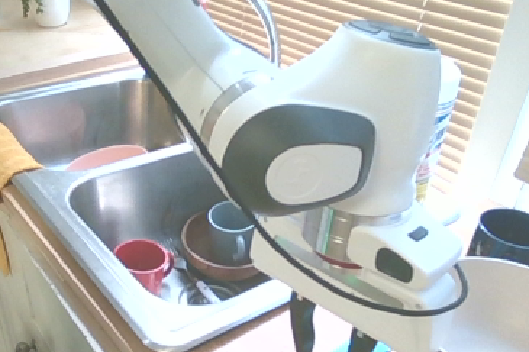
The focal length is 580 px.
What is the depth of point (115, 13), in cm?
41.3
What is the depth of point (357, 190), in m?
0.41
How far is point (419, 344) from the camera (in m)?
0.47
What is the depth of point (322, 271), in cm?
52.1
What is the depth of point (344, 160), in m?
0.39
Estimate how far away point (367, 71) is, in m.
0.38
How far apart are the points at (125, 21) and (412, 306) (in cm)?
31.0
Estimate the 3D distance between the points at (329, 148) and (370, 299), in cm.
16.8
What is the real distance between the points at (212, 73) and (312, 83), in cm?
9.0
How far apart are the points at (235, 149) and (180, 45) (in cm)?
11.7
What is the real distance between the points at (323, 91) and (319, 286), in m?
0.20
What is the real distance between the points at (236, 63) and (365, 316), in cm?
24.1
